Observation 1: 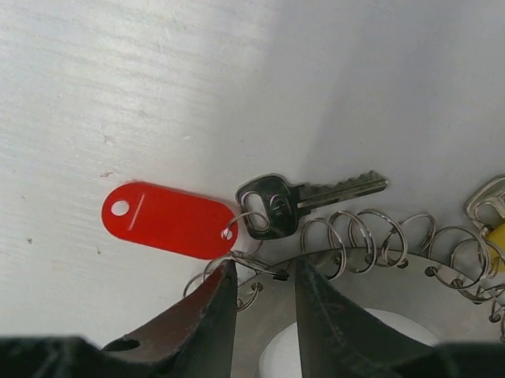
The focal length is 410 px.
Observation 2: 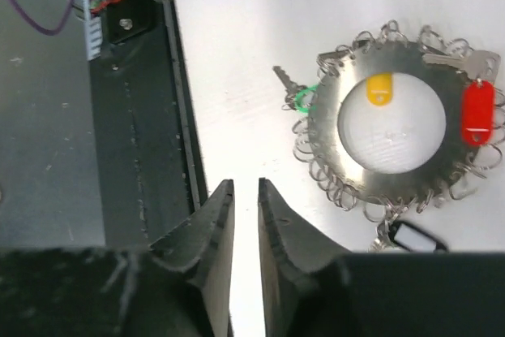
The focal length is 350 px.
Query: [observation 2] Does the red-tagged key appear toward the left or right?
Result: Right.
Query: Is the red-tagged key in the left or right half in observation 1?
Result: Left.
